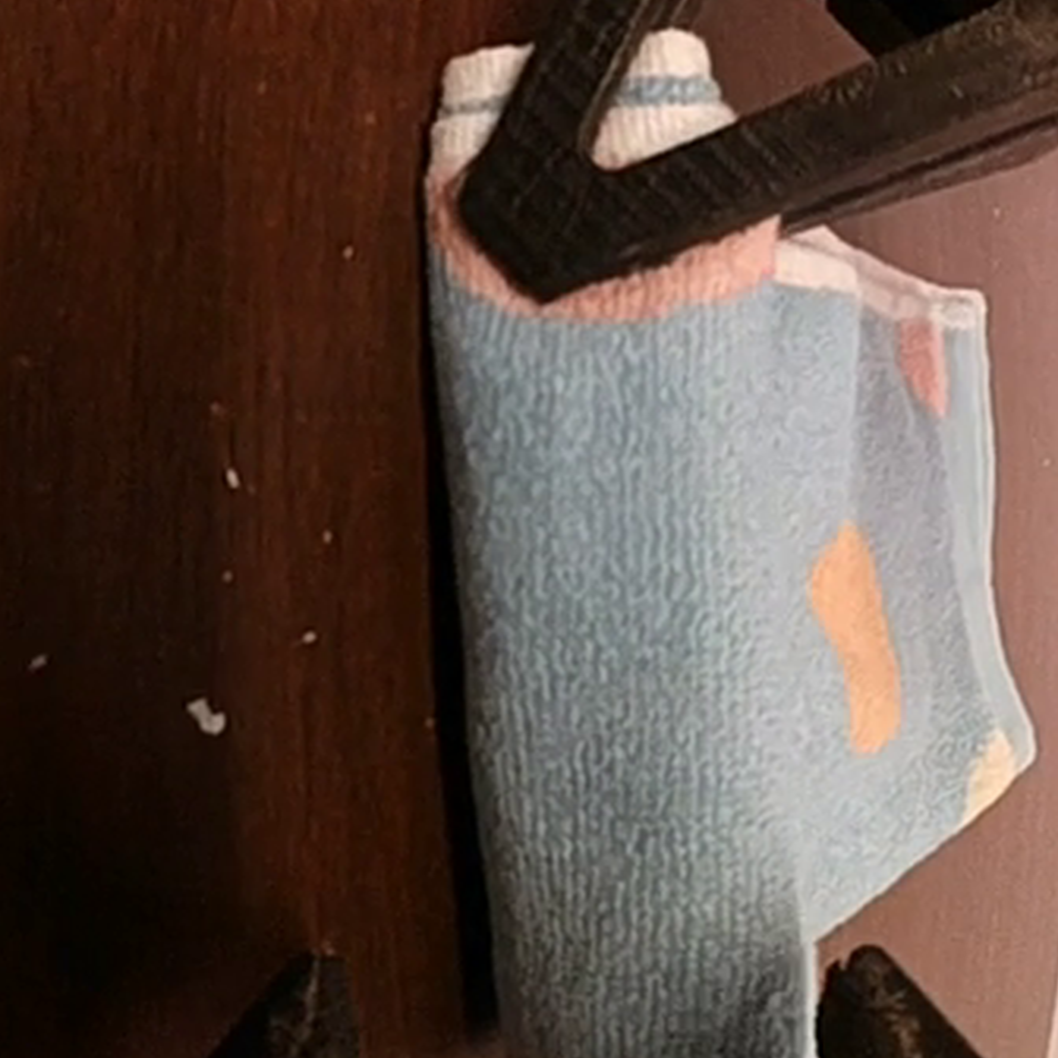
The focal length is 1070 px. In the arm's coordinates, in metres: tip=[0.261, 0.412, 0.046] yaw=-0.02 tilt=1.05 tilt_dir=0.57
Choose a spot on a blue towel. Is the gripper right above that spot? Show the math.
Blue towel: pixel (744, 703)
Where the gripper would land: (355, 929)
Gap right in the picture ≈ 0.022 m
Gap up in the picture ≈ 0.026 m
Picture right, in the arm's axes = (cos(yaw), sin(yaw)) = (cos(-0.02), sin(-0.02)) = (1.000, -0.020)
Picture up, in the arm's axes = (-sin(yaw), cos(yaw)) = (0.020, 1.000)
Move = gap right · picture right + gap up · picture up = 0.022 · (1.000, -0.020) + 0.026 · (0.020, 1.000) = (0.023, 0.026) m
New position = tip + move = (0.261, 0.412) + (0.023, 0.026) = (0.284, 0.438) m
Distance to move = √(0.023² + 0.026²) = 0.035 m
Lined up (within 0.02 m)? 0.035 ≥ 0.02, so no
